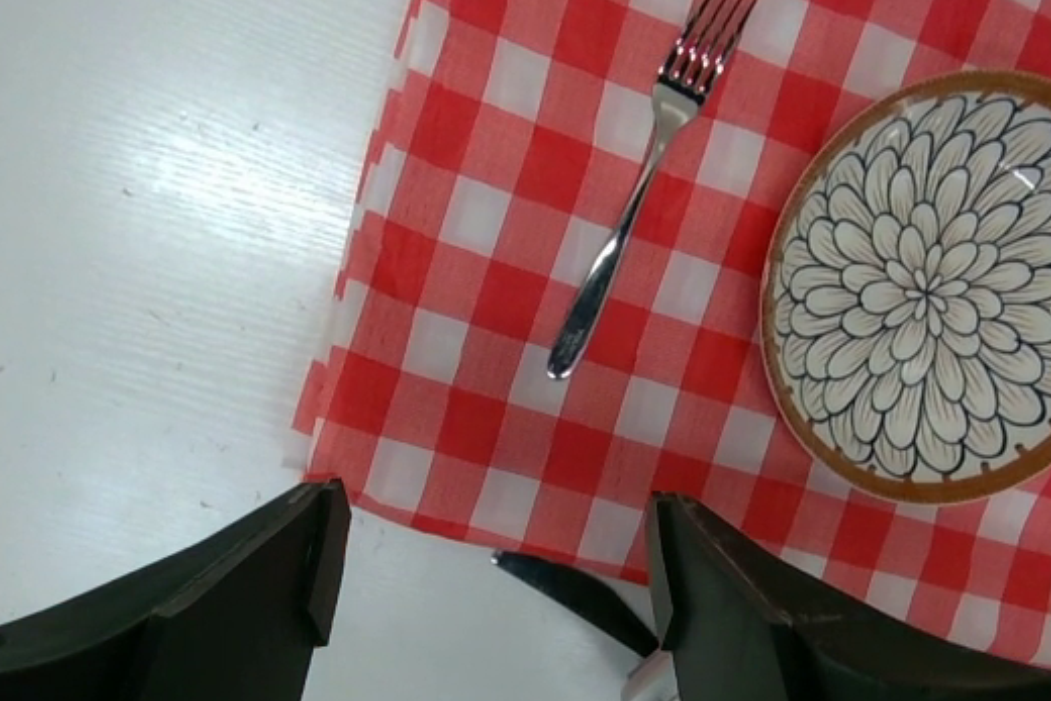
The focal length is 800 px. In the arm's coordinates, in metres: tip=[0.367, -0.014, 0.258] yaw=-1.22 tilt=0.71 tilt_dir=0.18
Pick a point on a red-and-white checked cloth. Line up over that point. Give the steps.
Red-and-white checked cloth: at (512, 132)
Going straight down, the gripper lands at: (440, 361)
Error right in the picture ≈ 0.033 m
Error up in the picture ≈ 0.105 m
Picture right, in the arm's axes = (cos(yaw), sin(yaw)) = (cos(-1.22), sin(-1.22)) = (0.344, -0.939)
Picture up, in the arm's axes = (-sin(yaw), cos(yaw)) = (0.939, 0.344)
Move = error right × picture right + error up × picture up = 0.033 × (0.344, -0.939) + 0.105 × (0.939, 0.344) = (0.110, 0.005) m
New position = tip + move = (0.367, -0.014) + (0.110, 0.005) = (0.477, -0.009) m
Length of the move = √(0.110² + 0.005²) = 0.110 m
Already lined up (within 0.02 m)? 0.110 ≥ 0.02, so no
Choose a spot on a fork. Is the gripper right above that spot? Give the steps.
Fork: at (692, 67)
Going straight down, the gripper lands at: (440, 361)
Error right in the picture ≈ 0.117 m
Error up in the picture ≈ 0.136 m
Picture right, in the arm's axes = (cos(yaw), sin(yaw)) = (cos(-1.22), sin(-1.22)) = (0.344, -0.939)
Picture up, in the arm's axes = (-sin(yaw), cos(yaw)) = (0.939, 0.344)
Move = error right × picture right + error up × picture up = 0.117 × (0.344, -0.939) + 0.136 × (0.939, 0.344) = (0.168, -0.063) m
New position = tip + move = (0.367, -0.014) + (0.168, -0.063) = (0.535, -0.077) m
Length of the move = √(0.168² + (-0.063)²) = 0.179 m
Lined up (within 0.02 m)? 0.179 ≥ 0.02, so no
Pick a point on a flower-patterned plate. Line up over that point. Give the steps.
Flower-patterned plate: at (961, 279)
Going straight down, the gripper lands at: (440, 361)
Error right in the picture ≈ 0.265 m
Error up in the picture ≈ 0.040 m
Picture right, in the arm's axes = (cos(yaw), sin(yaw)) = (cos(-1.22), sin(-1.22)) = (0.344, -0.939)
Picture up, in the arm's axes = (-sin(yaw), cos(yaw)) = (0.939, 0.344)
Move = error right × picture right + error up × picture up = 0.265 × (0.344, -0.939) + 0.040 × (0.939, 0.344) = (0.129, -0.235) m
New position = tip + move = (0.367, -0.014) + (0.129, -0.235) = (0.496, -0.249) m
Length of the move = √(0.129² + (-0.235)²) = 0.268 m
Already lined up (within 0.02 m)? 0.268 ≥ 0.02, so no
